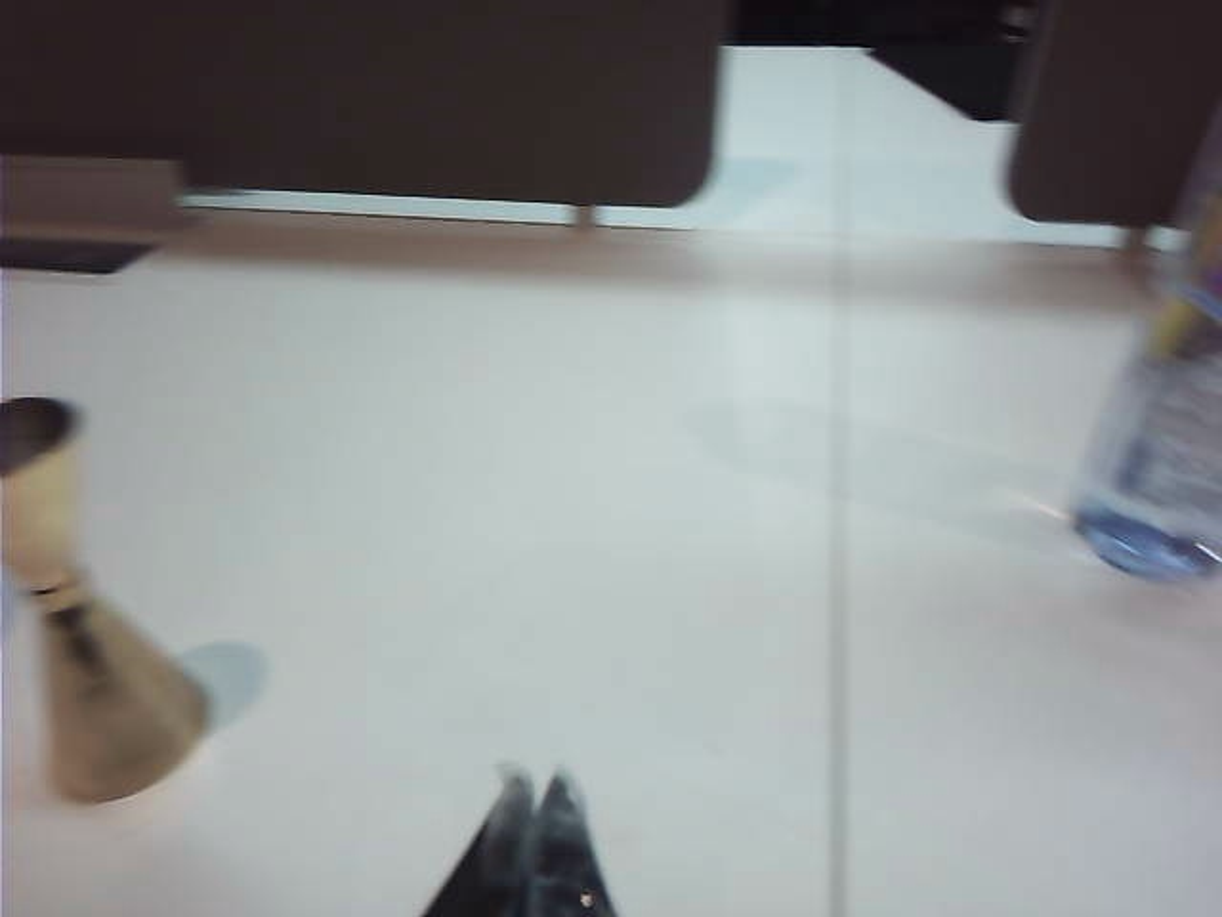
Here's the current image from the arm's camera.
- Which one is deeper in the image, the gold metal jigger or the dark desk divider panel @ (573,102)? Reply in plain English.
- The dark desk divider panel is more distant.
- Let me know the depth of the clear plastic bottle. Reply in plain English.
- About 35 centimeters.
